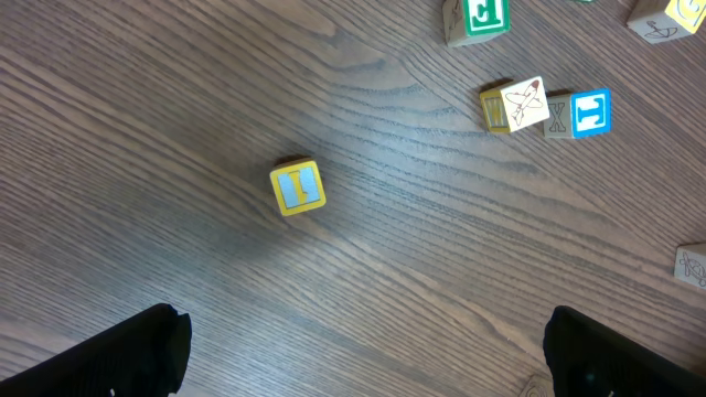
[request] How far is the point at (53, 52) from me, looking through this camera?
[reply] 8.6 in.
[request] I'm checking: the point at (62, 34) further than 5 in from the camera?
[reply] Yes.
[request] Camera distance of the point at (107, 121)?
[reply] 9.1 in.
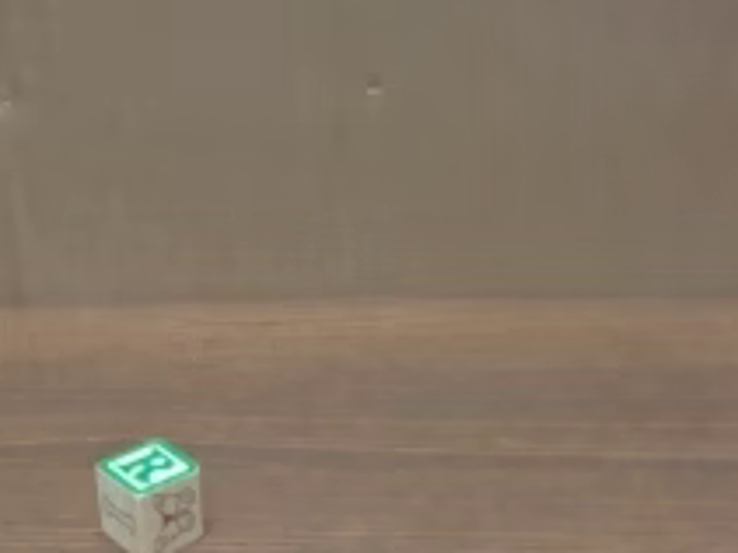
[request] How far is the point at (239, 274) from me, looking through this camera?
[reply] 24.6 in.
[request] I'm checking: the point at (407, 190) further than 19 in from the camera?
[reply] Yes.
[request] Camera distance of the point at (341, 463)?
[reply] 18.6 in.
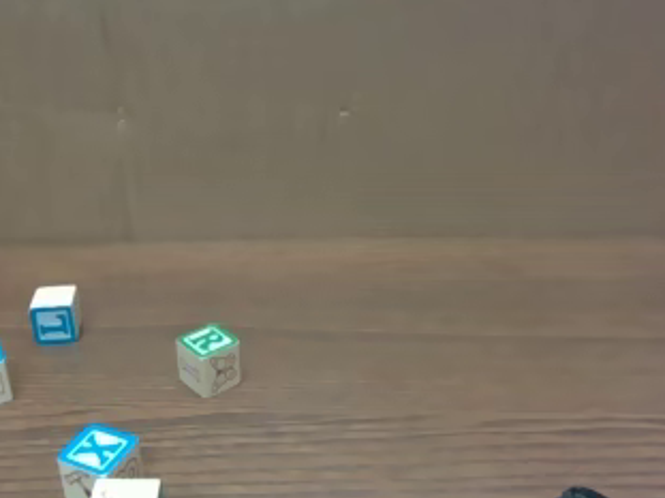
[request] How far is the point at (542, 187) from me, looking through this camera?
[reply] 24.7 in.
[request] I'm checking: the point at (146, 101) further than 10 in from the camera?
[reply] Yes.
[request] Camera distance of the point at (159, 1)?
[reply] 21.7 in.
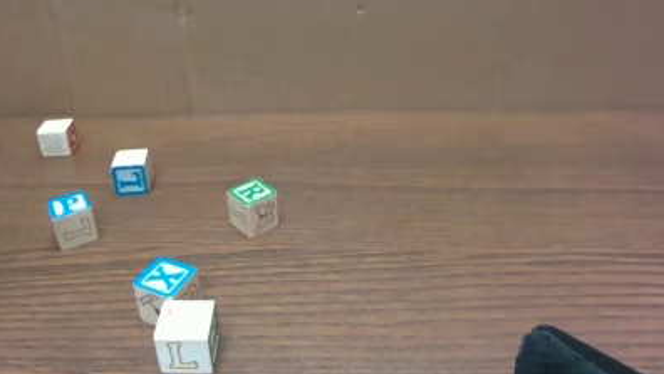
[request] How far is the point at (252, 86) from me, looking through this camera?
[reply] 24.0 in.
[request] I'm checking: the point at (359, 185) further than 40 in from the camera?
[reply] No.
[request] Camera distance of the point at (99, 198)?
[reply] 18.2 in.
